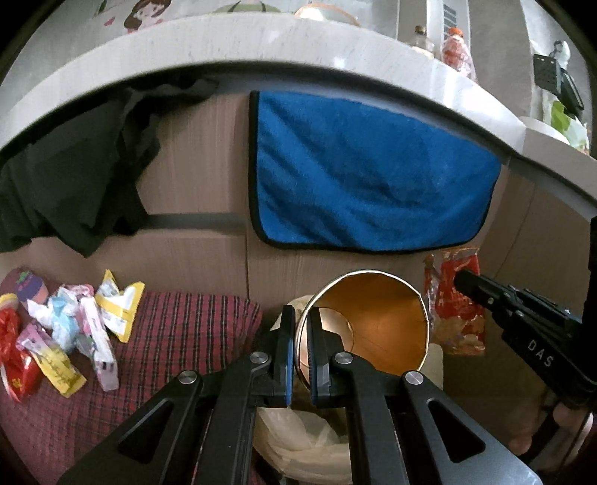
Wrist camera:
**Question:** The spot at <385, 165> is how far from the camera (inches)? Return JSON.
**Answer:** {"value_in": 8.6}

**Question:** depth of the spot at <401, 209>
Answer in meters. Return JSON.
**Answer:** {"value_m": 0.253}

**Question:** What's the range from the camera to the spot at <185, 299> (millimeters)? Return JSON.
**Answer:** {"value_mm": 282}

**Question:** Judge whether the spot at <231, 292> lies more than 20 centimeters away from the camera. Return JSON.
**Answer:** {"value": true}

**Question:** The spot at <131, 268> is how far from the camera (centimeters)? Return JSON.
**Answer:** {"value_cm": 26.1}

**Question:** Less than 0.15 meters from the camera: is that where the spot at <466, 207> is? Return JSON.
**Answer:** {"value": false}

